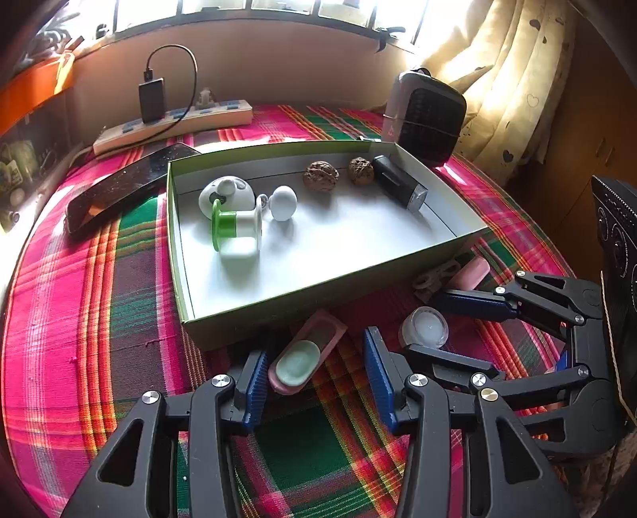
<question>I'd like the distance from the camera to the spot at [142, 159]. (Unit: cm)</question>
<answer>20.1 centimeters.</answer>
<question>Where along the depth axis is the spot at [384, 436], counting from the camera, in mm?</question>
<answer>102 millimeters.</answer>
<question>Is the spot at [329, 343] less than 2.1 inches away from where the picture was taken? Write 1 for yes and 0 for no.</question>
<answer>0</answer>
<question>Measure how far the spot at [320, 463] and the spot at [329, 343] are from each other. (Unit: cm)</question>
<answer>6.1 centimeters.</answer>
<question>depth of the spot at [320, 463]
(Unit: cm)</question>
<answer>9.0 centimeters.</answer>
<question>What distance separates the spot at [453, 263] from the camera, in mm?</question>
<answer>179 millimeters.</answer>
